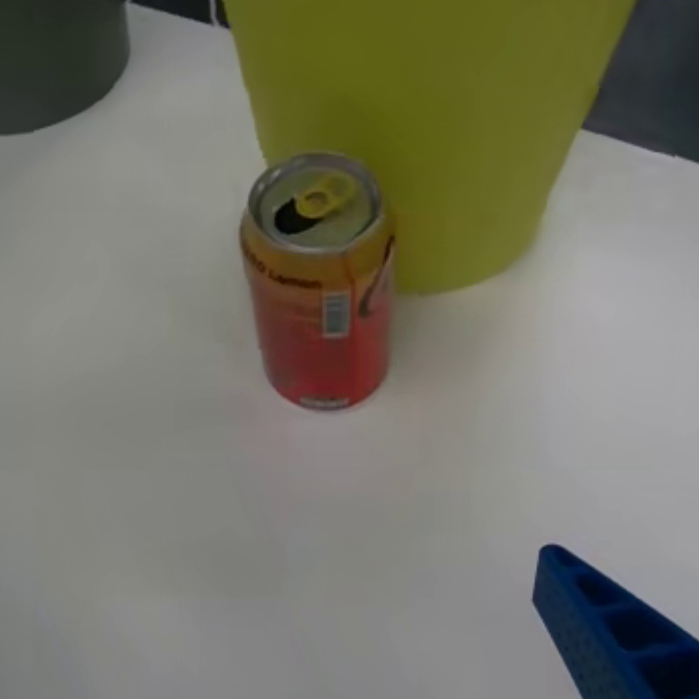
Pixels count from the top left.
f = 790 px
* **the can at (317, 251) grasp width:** 6 centimetres
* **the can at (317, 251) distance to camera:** 30 centimetres
